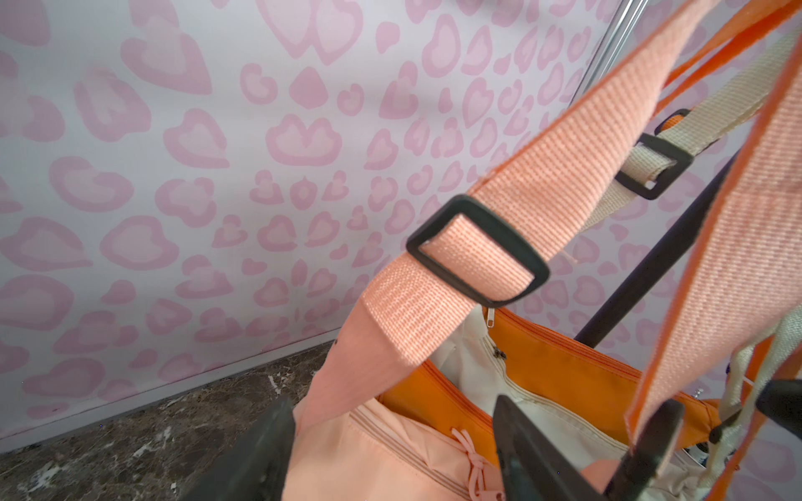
With pixel rows counted downward from the top edge, which has the larger row number, the cream strap at pixel column 714, row 115 or the black buckle at pixel column 463, row 206?
the black buckle
Would a small leftward step of the gripper, as seen by the wrist camera, shrink its side-to-side gap to the peach strap at pixel column 544, row 190?
no
If the camera were focused on the cream strap at pixel column 714, row 115, would switching to the peach strap at pixel column 544, row 190 mean focusing nearer?
yes
If a pan meant to centre the peach strap at pixel column 544, row 190 went the wrong way, which edge of the view would the peach strap at pixel column 544, row 190 drift toward, left or right?
right
In a left-right mirrored copy of the photo, which side of the black buckle at pixel column 463, row 206 is the cream strap at pixel column 714, row 115 on, right or left?
left
If the image were rotated by four quarter turns, would the cream strap at pixel column 714, row 115 sit on the right or left?
right
